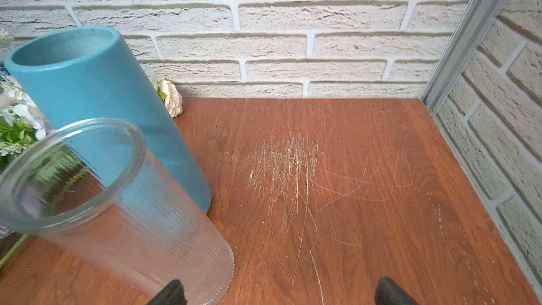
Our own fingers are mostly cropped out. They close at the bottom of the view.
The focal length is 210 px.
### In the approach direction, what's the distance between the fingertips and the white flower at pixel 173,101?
377 mm

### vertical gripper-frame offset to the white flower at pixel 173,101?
11 mm up

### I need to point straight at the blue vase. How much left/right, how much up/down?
129 mm to the left; 78 mm up

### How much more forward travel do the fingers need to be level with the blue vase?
90 mm

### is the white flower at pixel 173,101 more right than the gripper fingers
no

